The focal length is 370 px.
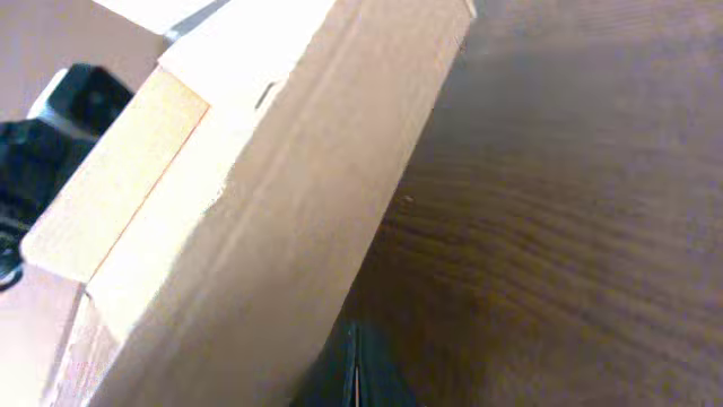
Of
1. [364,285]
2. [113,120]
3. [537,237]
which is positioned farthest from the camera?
[113,120]

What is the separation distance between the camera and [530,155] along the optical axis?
0.476 ft

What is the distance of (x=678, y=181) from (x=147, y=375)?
0.480 ft

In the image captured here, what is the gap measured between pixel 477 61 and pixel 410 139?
100 mm

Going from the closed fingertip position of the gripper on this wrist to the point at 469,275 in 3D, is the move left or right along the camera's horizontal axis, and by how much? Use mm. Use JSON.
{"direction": "right", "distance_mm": 46}

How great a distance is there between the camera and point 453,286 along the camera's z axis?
0.15 metres

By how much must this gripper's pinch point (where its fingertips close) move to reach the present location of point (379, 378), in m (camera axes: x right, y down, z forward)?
(0.004, -0.004, -0.031)

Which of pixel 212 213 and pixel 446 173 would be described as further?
pixel 446 173

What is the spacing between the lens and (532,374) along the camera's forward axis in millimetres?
126

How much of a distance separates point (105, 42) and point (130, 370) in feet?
2.78

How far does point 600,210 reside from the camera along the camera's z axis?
4.85 inches

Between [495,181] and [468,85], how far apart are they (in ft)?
0.17

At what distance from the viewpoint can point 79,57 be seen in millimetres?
667

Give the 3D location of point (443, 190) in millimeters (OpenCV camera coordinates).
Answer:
(40, -5, 170)

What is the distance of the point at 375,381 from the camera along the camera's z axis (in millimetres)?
62

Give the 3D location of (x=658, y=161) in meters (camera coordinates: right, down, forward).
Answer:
(0.095, -0.013, 0.115)

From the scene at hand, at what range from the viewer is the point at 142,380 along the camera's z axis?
6.2cm

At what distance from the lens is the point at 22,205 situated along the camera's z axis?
0.22 meters

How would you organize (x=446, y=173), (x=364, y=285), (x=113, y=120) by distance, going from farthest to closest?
(x=113, y=120)
(x=364, y=285)
(x=446, y=173)

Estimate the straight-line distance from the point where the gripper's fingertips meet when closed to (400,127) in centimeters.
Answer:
5.5

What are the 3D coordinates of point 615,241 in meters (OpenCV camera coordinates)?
(0.084, 0.013, 0.118)

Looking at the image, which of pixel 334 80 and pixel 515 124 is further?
pixel 515 124

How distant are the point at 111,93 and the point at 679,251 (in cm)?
34.7

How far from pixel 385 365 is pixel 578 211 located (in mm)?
98

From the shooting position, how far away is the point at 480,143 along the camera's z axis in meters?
0.16

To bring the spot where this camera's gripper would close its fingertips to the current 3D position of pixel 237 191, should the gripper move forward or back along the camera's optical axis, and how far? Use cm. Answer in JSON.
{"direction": "back", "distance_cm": 2.6}

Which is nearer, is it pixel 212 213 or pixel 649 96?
pixel 212 213
